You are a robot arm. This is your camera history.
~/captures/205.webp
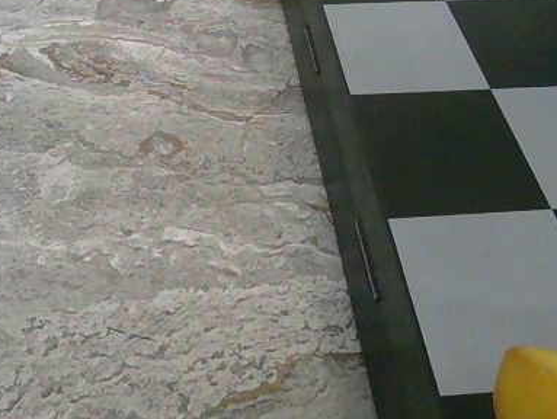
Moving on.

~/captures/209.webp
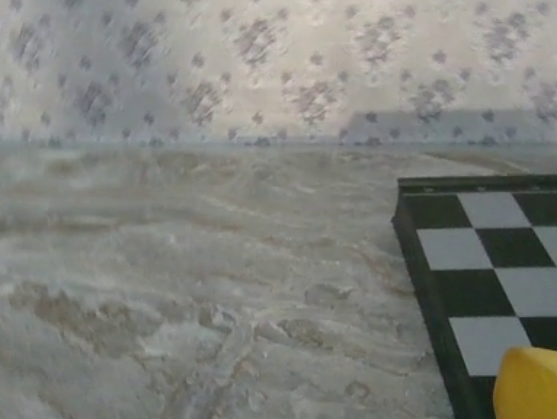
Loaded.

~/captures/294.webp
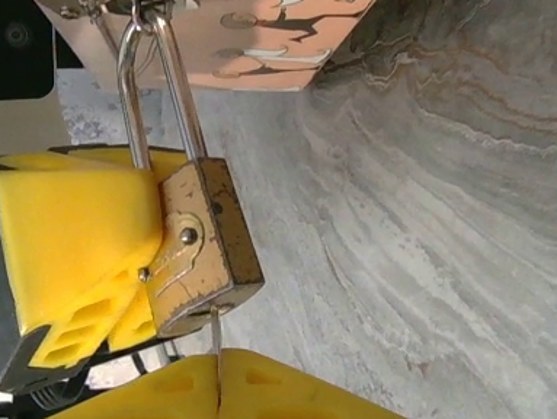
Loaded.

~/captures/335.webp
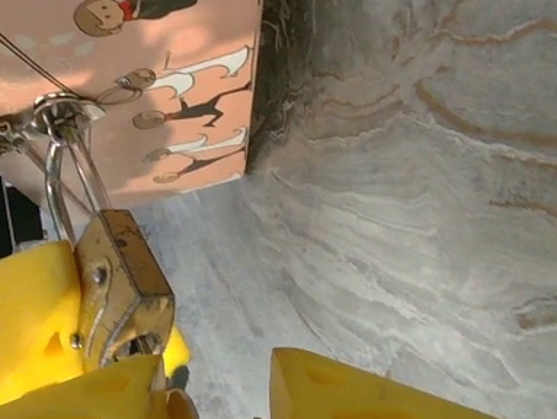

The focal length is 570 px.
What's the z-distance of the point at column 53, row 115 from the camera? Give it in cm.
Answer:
approx. 13.9 cm
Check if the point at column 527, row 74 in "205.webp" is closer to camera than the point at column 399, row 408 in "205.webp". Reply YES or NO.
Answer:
NO
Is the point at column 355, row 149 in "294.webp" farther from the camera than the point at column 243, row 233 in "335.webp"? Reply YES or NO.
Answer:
NO
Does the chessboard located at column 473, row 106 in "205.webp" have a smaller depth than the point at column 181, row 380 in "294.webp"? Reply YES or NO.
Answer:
NO
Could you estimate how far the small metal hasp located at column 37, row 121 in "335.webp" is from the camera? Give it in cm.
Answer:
approx. 14.0 cm
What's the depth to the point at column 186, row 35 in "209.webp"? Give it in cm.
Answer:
approx. 53.6 cm
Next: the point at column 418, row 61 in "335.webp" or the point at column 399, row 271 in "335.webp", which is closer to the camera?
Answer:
the point at column 418, row 61 in "335.webp"
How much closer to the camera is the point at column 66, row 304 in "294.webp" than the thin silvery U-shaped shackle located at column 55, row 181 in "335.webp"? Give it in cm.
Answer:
3.6 cm
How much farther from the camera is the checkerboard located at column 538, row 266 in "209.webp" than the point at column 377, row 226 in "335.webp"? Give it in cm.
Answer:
23.7 cm
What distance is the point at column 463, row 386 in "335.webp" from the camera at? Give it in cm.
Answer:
approx. 13.5 cm
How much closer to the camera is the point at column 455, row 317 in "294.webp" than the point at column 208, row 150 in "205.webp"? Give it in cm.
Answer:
3.7 cm
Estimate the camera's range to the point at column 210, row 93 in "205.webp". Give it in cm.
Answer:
approx. 20.7 cm
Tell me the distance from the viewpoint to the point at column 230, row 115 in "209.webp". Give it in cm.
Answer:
approx. 59.0 cm
